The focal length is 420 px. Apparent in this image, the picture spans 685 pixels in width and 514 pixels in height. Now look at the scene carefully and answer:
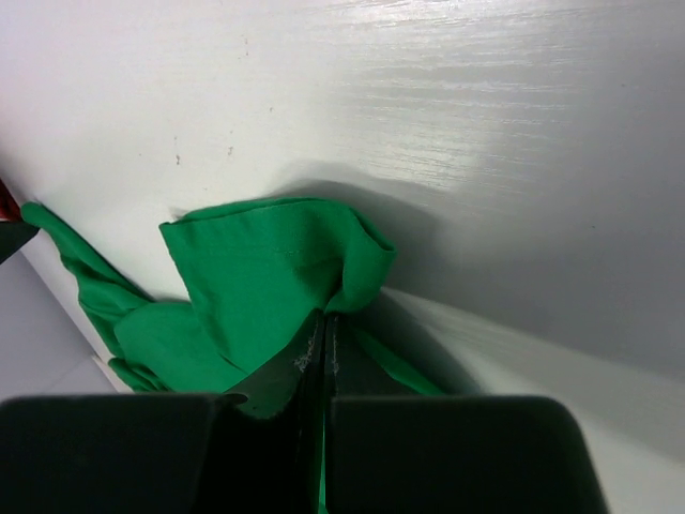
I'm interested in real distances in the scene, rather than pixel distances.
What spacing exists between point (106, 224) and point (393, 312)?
0.295 meters

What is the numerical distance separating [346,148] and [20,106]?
1.087ft

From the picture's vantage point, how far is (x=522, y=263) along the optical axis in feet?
0.375

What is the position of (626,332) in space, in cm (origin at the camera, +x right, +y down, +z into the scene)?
(7.1, 1.8, 10.5)

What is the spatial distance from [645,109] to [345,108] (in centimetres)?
7.4

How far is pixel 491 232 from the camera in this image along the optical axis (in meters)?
0.115

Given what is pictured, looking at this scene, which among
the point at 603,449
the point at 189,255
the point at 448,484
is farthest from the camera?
the point at 189,255

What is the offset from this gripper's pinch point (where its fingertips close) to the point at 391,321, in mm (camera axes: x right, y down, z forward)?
(24, 5, 19)

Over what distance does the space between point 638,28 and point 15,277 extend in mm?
906

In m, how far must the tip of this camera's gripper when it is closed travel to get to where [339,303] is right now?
0.006

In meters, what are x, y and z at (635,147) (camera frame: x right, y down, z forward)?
(0.057, -0.022, 0.082)

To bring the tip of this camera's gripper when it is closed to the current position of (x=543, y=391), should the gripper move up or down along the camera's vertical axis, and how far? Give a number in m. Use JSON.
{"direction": "down", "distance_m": 0.023}

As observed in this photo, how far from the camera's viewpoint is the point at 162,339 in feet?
1.222

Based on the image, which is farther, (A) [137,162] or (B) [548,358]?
(A) [137,162]

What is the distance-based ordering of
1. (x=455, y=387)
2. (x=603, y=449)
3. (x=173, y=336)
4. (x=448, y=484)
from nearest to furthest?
(x=448, y=484) → (x=603, y=449) → (x=455, y=387) → (x=173, y=336)

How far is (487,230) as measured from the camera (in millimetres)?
116

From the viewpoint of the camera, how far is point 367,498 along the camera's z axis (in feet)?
0.096

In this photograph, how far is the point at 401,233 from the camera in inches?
5.41

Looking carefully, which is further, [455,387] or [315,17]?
[455,387]

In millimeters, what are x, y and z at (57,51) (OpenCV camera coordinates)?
(-157, -113, 228)

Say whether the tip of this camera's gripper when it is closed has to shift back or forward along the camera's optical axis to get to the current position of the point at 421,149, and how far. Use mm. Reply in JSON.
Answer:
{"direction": "back", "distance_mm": 35}

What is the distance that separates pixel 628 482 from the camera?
0.134 metres

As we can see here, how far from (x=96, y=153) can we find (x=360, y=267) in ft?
0.755

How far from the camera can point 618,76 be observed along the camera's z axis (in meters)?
0.078

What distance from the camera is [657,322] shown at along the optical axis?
0.099 meters

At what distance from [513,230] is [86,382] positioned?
3.261ft

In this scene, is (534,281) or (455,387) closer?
(534,281)
